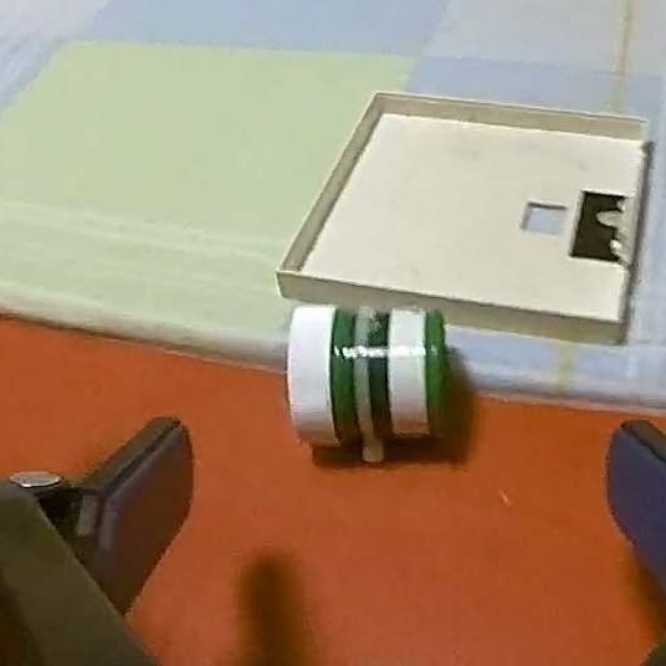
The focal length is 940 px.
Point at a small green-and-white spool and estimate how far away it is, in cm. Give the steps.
Pixel: (370, 377)
Opposite edges: (287, 381), (449, 388)
Apparent span = sqrt((449 - 287)^2 + (388 - 381)^2) = 162 px
True span ≈ 3.3 cm
Depth = focal length * true span / apparent span = 940 * 3.3 / 162 = 19.1 cm
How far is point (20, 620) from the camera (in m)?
0.067
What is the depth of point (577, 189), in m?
0.262
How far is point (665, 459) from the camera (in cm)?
11.5
